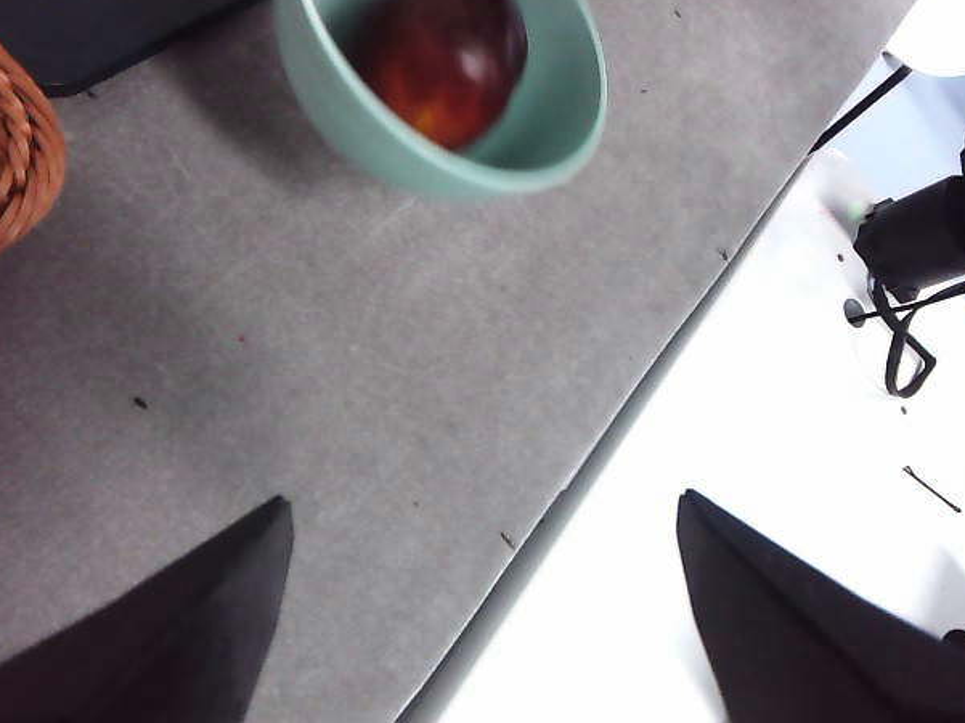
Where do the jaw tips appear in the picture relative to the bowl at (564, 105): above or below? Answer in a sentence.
The jaw tips appear below the bowl at (564, 105) in the picture.
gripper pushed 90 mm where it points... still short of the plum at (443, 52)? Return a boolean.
true
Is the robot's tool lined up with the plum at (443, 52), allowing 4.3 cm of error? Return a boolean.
false
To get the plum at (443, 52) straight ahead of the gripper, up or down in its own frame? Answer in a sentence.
To aim directly at the plum at (443, 52), the end effector must shift, in its own frame, up.
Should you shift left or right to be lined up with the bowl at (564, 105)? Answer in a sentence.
To bring the tool in line with the bowl at (564, 105), nudge it right.
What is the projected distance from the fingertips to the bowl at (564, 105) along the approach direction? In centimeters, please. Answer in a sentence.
The approach-axis offset between the TCP and the bowl at (564, 105) is 20.9 cm.
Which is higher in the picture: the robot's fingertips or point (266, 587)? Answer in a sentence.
In the picture, the robot's fingertips appear higher than point (266, 587).
